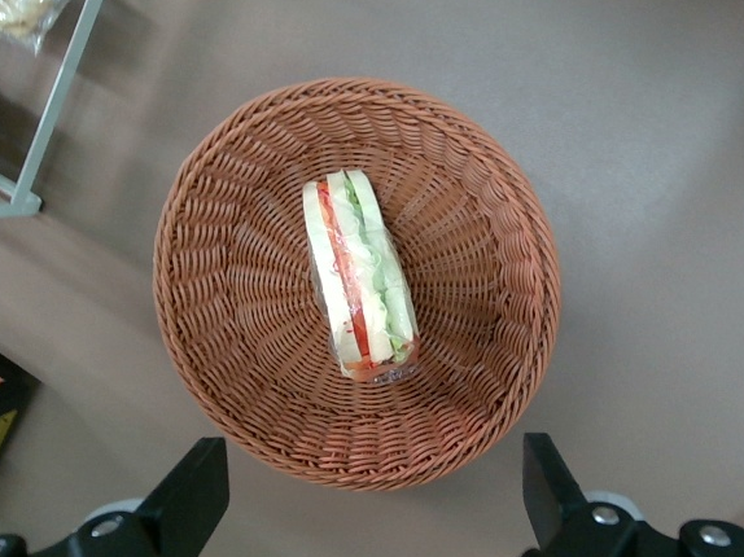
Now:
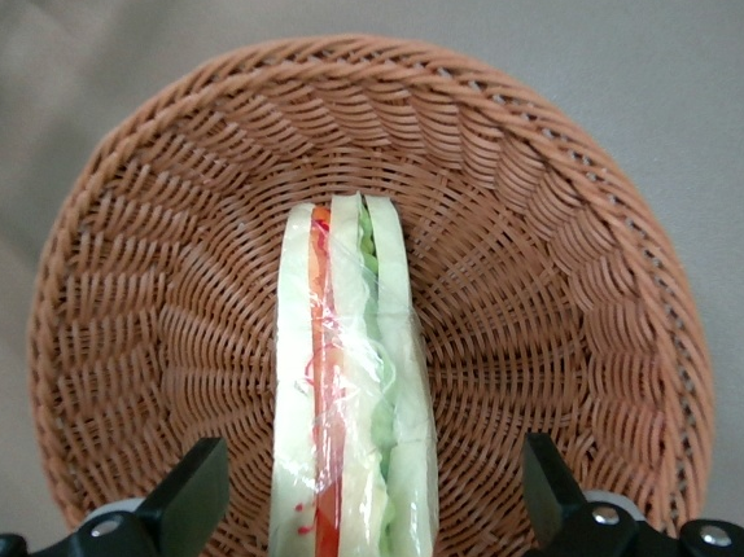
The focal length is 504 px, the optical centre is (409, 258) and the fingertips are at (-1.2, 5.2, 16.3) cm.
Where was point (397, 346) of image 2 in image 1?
[379, 246]
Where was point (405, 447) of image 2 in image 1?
[391, 289]
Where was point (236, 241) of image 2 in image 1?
[269, 215]
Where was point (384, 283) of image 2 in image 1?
[366, 216]
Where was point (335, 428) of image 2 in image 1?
[354, 287]
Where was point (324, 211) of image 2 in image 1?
[324, 184]
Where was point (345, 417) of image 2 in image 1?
[359, 281]
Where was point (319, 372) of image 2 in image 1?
[340, 265]
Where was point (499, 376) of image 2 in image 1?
[446, 265]
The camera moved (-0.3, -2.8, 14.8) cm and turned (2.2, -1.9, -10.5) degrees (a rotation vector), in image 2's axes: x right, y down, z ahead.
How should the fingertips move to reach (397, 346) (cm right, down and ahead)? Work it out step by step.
Match in image 1: (379, 246)
Lens distortion: small
Without the rotation = (379, 246) rotated by (-2.2, 1.9, 10.5) degrees = (397, 262)
Shift in y = 262 − 346 = -84 px
Pixels from centre = 262 − 258 = 4 px
Depth = (focal length × move down − pixels from centre × move ahead) / shift = (504 × (-2.8) − 4 × 14.8) / (-84) = (-1411.2 − 59.2) / (-84) = -1470.4 / (-84) = 17.5 cm
Right of the camera = (x − centre x) × depth / focal length = (397 − 409) × 17.5 / 504 = -0.4 cm
Down from the camera = (y − centre y) × depth / focal length = (346 − 258) × 17.5 / 504 = 3.1 cm
From the fingertips = (right, down, depth) − fingertips = (-0.4, 3.1, 17.5) − (-1.2, 5.2, 16.3) = (0.8, -2.1, 1.2) cm
Would the fingertips close on that exact spot? no
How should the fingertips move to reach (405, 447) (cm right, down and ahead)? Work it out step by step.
Match in image 1: (391, 289)
Lens distortion: small
Without the rotation = (391, 289) rotated by (-2.2, 1.9, 10.5) degrees = (400, 306)
Shift in y = 306 − 447 = -141 px
Pixels from centre = 306 − 258 = 48 px
Depth = (focal length × move down − pixels from centre × move ahead) / shift = (504 × (-2.8) − 48 × 14.8) / (-141) = (-1411.2 − 710.4) / (-141) = -2121.6 / (-141) = 15.0 cm
Right of the camera = (x − centre x) × depth / focal length = (405 − 409) × 15.0 / 504 = -0.1 cm
Down from the camera = (y − centre y) × depth / focal length = (447 − 258) × 15.0 / 504 = 5.6 cm
From the fingertips = (right, down, depth) − fingertips = (-0.1, 5.6, 15.0) − (-1.2, 5.2, 16.3) = (1.1, 0.4, -1.3) cm
Would the fingertips close on that exact spot? yes
